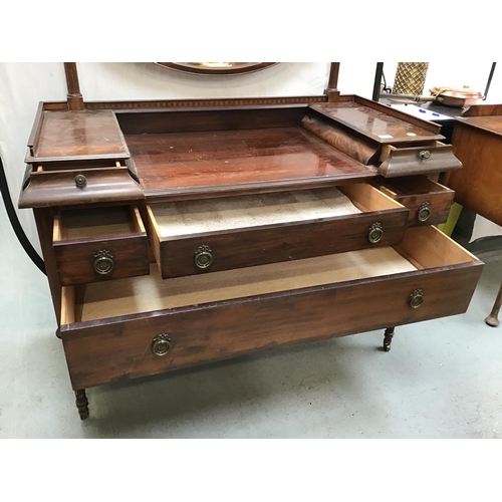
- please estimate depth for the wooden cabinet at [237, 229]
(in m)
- ~1.84 m
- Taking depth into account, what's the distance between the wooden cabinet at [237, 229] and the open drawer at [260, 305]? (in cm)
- ~21 cm
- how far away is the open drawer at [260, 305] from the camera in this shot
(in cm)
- ~186 cm
